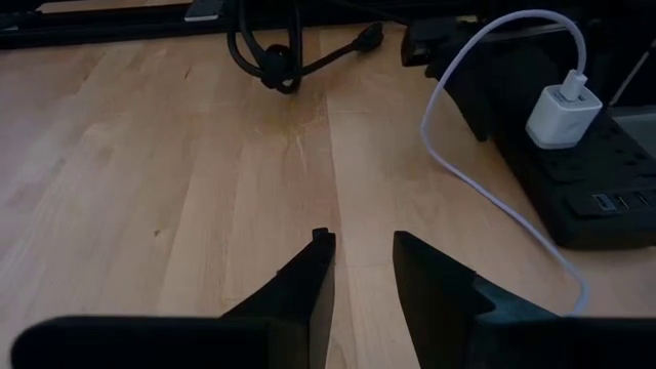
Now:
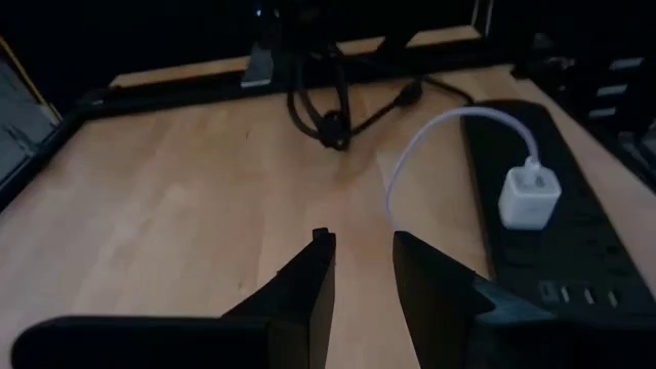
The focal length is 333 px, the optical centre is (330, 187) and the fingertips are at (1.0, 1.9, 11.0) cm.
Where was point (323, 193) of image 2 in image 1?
[266, 137]
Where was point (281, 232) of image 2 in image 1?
[213, 176]
